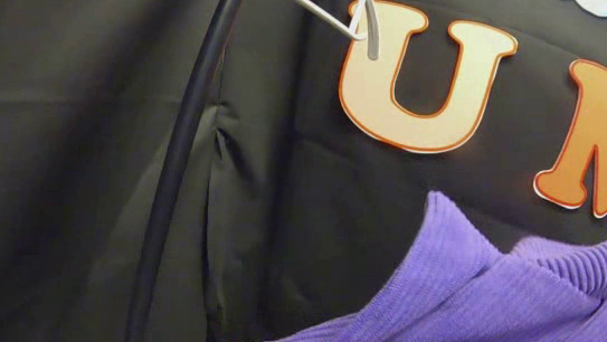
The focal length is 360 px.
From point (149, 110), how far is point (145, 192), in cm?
18.2 cm.
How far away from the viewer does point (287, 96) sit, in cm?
80.2 cm.
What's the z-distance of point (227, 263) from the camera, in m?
0.832 m.
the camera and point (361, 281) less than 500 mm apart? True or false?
False.
